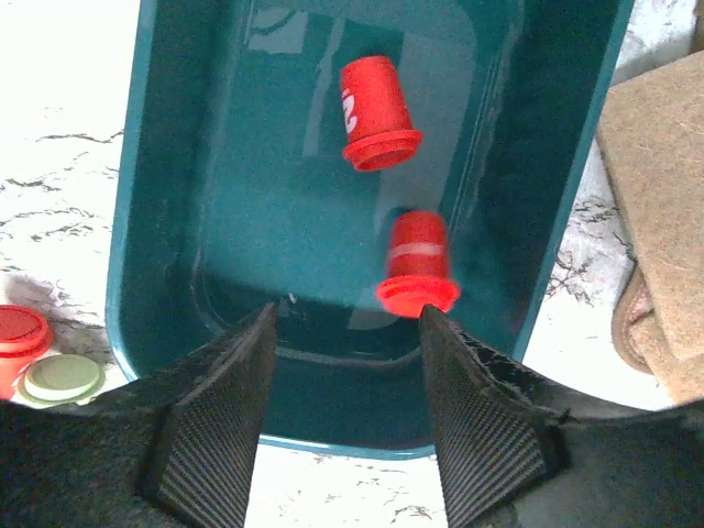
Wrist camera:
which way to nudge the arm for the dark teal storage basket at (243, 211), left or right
Left
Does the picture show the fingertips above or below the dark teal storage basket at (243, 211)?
Below
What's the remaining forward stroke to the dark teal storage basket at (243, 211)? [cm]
7.7 centimetres
